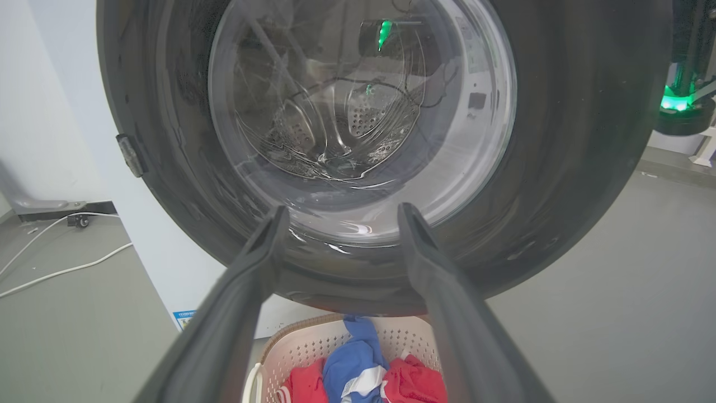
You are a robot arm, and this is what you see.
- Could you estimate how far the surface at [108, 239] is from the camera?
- 86.5 centimeters
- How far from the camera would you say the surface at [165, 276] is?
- 42.6 centimeters
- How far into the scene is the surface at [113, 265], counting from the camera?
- 76.6 centimeters
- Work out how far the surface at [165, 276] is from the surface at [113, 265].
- 52.8 centimeters
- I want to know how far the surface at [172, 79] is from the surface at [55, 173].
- 99.6 centimeters
